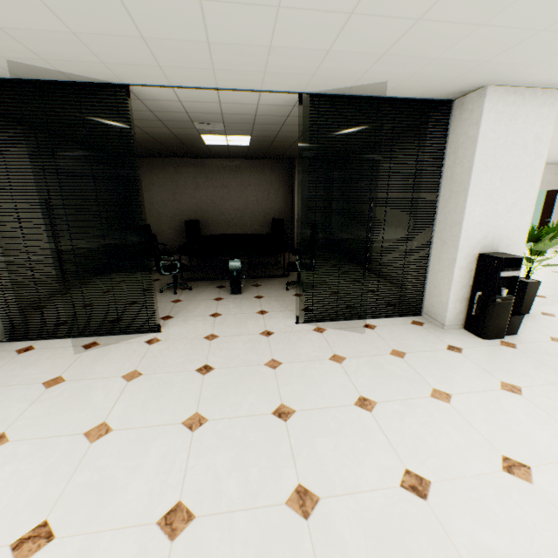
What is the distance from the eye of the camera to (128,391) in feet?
8.85

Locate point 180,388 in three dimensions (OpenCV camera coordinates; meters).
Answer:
(-0.97, 1.08, 2.74)

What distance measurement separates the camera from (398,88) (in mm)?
3207

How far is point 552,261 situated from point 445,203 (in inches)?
286

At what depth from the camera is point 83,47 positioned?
2.32 meters

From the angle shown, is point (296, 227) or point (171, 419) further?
point (296, 227)

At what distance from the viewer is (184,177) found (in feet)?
28.8

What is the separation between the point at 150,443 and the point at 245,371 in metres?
1.10

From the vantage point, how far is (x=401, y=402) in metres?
2.55

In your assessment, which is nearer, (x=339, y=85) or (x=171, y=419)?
(x=171, y=419)

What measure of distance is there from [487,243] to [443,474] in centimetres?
302

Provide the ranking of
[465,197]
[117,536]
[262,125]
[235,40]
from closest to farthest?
1. [117,536]
2. [235,40]
3. [465,197]
4. [262,125]

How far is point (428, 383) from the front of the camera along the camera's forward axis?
9.22 feet

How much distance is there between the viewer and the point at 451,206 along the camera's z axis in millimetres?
3734

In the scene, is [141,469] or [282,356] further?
[282,356]

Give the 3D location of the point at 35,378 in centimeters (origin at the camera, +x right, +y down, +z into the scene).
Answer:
(-253, 104, 290)

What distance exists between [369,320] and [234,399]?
2503mm

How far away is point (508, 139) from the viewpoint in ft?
10.9

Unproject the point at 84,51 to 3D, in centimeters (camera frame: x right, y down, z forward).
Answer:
(-166, -194, 238)

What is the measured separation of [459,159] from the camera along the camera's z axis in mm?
3570

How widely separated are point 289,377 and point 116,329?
8.85ft

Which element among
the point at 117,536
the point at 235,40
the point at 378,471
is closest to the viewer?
the point at 117,536

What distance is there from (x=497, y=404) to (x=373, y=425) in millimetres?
1224
